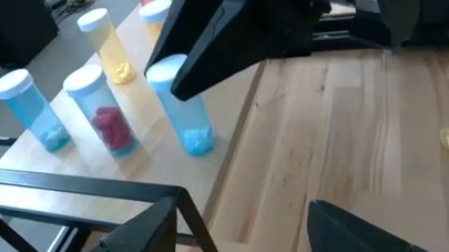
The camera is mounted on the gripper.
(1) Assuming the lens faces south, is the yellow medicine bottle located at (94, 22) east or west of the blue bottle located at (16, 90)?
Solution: west
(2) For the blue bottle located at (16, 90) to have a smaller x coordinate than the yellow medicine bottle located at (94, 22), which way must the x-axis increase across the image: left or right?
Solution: right
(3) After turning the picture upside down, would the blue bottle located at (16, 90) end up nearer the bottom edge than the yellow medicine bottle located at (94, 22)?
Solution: no
